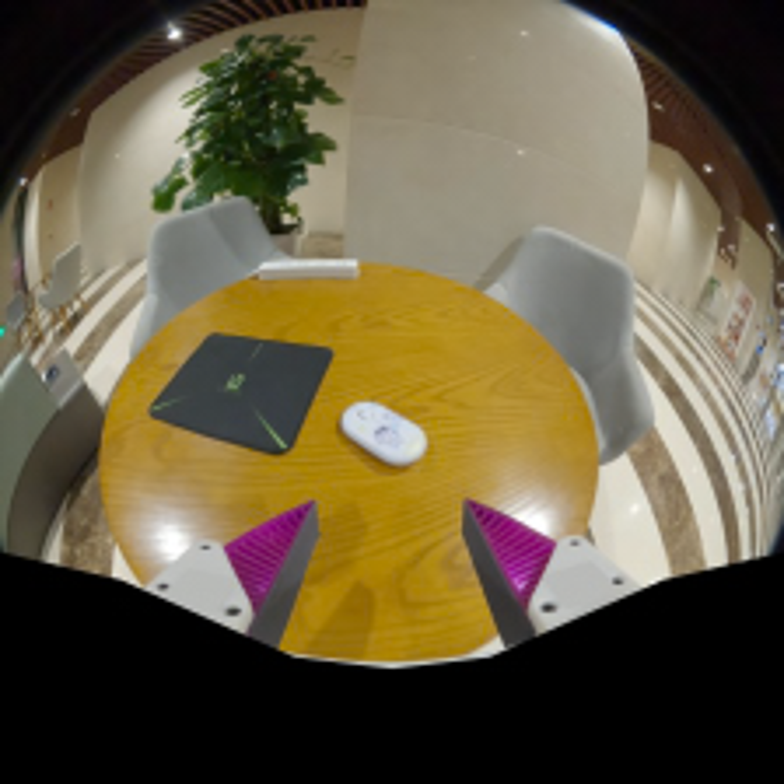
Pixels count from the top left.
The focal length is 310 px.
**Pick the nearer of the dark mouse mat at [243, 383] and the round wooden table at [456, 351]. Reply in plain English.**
Looks like the dark mouse mat.

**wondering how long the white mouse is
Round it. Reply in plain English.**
About 11 cm, I think.

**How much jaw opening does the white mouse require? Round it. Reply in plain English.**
Around 6 cm, I'd say.

